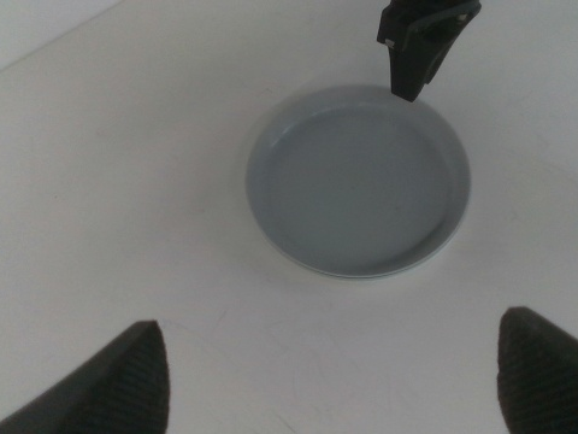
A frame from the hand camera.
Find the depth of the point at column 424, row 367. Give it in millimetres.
Somewhere near 392 mm.
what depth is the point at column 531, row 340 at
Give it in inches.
3.9 in.
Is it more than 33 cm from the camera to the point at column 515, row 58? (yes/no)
yes
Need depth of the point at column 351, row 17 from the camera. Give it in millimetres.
602 mm.
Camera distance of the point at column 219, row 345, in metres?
About 0.419 m.
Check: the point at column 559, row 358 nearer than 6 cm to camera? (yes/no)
no
